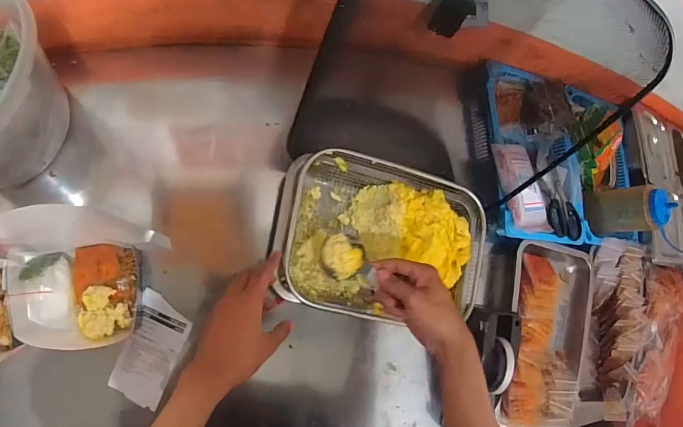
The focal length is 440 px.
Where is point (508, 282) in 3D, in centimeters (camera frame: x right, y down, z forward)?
(29.3, 10.5, 70.7)

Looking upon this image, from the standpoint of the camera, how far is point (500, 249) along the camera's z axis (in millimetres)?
726

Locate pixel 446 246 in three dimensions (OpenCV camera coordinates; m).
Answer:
(0.153, 0.043, 0.620)

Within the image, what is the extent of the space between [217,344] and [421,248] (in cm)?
32.1

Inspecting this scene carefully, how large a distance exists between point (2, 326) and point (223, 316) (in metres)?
0.335

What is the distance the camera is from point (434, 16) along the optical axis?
553mm

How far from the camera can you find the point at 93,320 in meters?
0.475

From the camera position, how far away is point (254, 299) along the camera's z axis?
1.486ft

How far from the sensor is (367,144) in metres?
0.707

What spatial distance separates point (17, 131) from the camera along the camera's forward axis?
15.09 inches

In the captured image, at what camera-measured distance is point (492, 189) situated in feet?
2.459

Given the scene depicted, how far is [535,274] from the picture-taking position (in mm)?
670

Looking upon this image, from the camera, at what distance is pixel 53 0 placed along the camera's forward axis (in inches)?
17.17

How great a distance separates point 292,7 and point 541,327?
0.613 metres

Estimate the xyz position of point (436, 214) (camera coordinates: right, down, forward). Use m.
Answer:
(0.134, -0.002, 0.607)

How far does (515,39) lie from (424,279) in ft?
1.571
